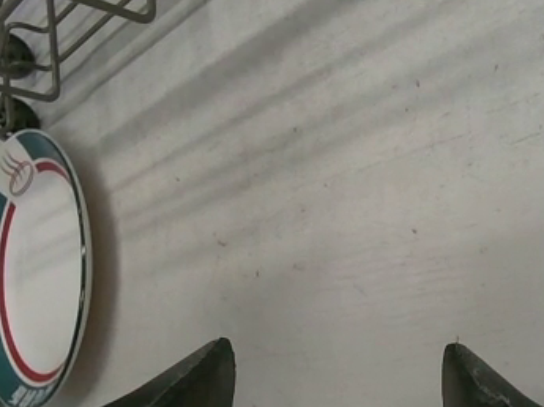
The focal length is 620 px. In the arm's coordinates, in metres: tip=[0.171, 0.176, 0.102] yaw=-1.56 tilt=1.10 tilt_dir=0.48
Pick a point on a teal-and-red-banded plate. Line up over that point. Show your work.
Teal-and-red-banded plate: at (32, 265)
Going straight down, the gripper lands at: (516, 346)
Gap right in the image ≈ -0.394 m
Gap up in the image ≈ 0.043 m
Image right, in the arm's axes = (cos(yaw), sin(yaw)) = (cos(-1.56), sin(-1.56)) = (0.011, -1.000)
Image up, in the arm's axes = (-sin(yaw), cos(yaw)) = (1.000, 0.011)
Move = gap right · image right + gap up · image up = -0.394 · (0.011, -1.000) + 0.043 · (1.000, 0.011) = (0.039, 0.394) m
Goal = tip + move = (0.171, 0.176) + (0.039, 0.394) = (0.210, 0.570) m
Length of the move = √(0.039² + 0.394²) = 0.396 m
Lined up before moving (within 0.02 m)? 0.396 ≥ 0.02, so no
